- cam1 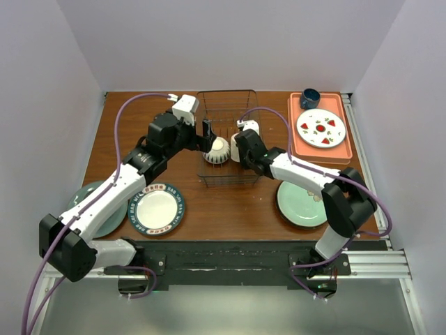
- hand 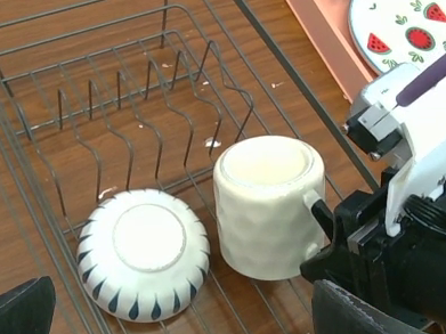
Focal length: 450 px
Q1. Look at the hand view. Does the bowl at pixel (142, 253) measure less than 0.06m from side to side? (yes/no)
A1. No.

